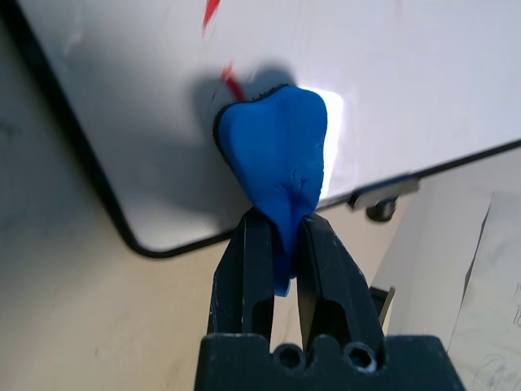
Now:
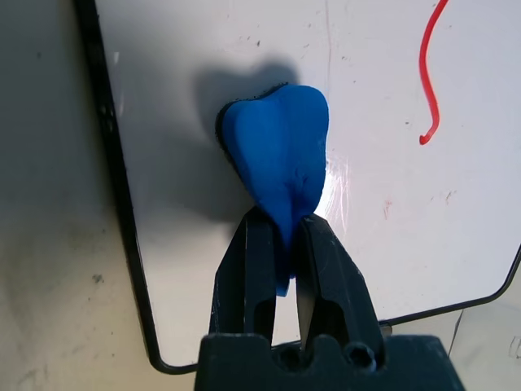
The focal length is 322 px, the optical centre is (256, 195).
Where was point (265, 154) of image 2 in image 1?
moved
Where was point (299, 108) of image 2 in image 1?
moved
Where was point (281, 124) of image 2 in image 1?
moved
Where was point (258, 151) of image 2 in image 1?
moved
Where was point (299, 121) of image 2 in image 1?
moved
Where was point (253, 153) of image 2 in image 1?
moved
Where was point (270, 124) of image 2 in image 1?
moved
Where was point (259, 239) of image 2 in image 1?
on the gripper
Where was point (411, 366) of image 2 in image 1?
on the gripper
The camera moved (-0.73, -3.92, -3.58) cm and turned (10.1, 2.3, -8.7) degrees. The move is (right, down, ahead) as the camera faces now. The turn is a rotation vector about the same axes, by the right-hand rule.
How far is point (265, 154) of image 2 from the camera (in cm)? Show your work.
Match in image 1: it moved, so can't triangulate
Estimated depth: about 10.3 cm
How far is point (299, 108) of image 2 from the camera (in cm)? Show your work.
Match in image 1: it moved, so can't triangulate
Estimated depth: about 10.4 cm
